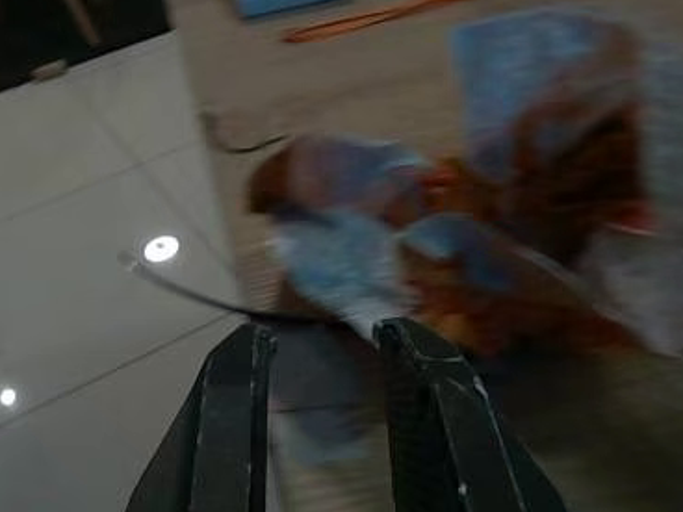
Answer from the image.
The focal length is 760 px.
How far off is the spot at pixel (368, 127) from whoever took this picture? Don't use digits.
Thirty-eight centimetres.
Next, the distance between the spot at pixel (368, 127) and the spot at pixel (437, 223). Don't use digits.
Sixteen centimetres.
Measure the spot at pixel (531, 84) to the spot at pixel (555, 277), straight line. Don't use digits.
Eight centimetres.
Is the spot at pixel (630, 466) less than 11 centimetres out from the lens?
No.
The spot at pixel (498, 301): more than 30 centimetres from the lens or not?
No.
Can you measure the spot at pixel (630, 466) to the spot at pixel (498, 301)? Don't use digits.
Six centimetres.
